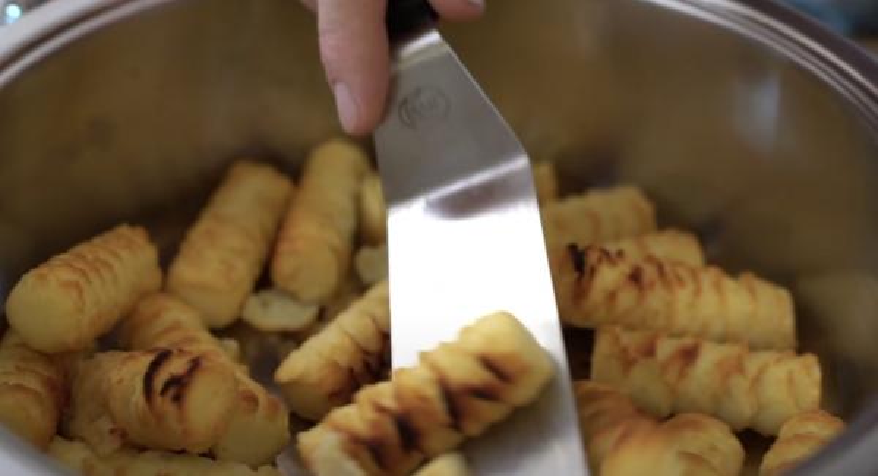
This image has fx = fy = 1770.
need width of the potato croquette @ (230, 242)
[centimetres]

2.5 cm

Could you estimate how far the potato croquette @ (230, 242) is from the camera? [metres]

0.541 m

